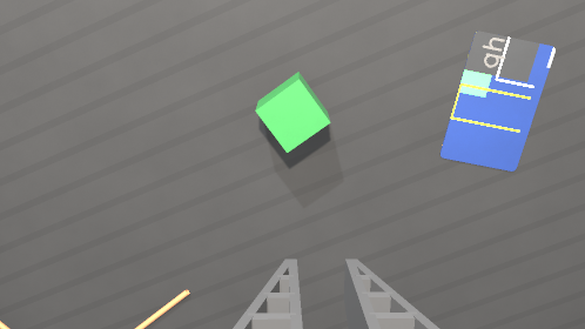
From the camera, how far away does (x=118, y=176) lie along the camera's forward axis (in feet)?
1.302

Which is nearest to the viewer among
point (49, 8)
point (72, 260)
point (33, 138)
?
point (49, 8)

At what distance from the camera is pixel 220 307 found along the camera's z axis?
16.79 inches

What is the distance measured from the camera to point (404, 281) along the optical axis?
0.420 metres

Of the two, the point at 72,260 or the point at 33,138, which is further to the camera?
the point at 72,260

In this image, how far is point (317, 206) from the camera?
40.3 centimetres

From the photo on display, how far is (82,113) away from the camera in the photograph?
1.259 ft

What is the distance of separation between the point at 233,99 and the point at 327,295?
160 millimetres

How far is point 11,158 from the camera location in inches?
15.47

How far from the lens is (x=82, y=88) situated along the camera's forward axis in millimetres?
379

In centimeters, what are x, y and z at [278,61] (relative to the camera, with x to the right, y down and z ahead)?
(-0.9, -6.7, 37.4)

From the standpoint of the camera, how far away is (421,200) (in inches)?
15.81

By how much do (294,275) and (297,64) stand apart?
24.5cm

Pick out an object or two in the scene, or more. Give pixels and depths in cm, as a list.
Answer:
- block (293, 112): 35.0 cm
- card (496, 100): 38.0 cm

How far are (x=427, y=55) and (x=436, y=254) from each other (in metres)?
0.142

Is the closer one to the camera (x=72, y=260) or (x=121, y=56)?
(x=121, y=56)

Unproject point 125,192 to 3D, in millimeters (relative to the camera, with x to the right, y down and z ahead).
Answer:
(-117, 19, 400)

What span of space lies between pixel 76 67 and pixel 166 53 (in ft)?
0.196
